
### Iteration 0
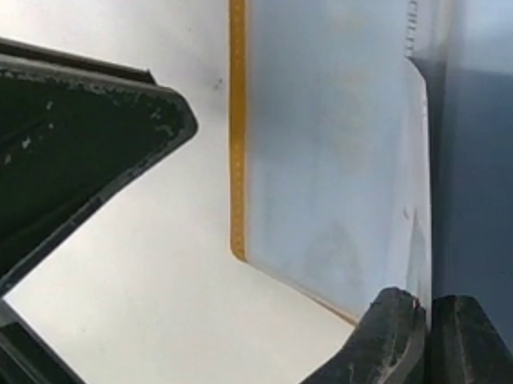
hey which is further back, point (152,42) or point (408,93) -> Point (152,42).
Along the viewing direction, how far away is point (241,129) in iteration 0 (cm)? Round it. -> About 24 centimetres.

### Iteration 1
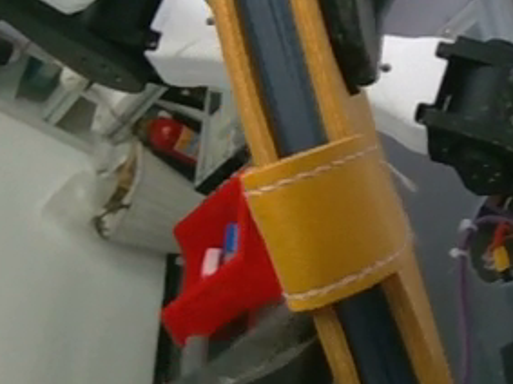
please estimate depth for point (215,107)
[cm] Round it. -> About 125 centimetres.
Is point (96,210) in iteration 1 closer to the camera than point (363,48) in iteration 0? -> Nope.
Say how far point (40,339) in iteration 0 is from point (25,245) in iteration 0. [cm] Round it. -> About 28 centimetres.
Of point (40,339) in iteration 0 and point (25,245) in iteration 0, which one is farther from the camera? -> Point (40,339) in iteration 0.
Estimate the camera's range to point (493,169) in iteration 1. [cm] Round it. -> About 49 centimetres.
